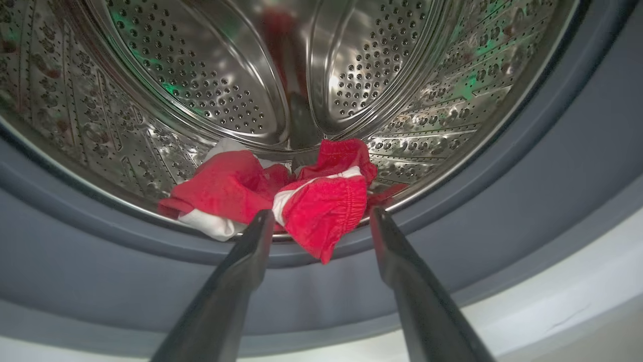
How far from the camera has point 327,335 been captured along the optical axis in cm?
15.7

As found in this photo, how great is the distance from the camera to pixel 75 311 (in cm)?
12.1

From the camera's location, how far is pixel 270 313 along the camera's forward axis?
0.164 metres

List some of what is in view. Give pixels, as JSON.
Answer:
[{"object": "steel drum", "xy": [201, 75]}, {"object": "clothes", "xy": [226, 186]}]

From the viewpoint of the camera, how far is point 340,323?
0.161 m

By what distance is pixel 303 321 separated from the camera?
0.162m

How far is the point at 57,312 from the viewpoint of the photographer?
11.5cm

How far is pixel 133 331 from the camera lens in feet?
0.432

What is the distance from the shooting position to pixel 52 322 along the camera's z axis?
0.364 ft
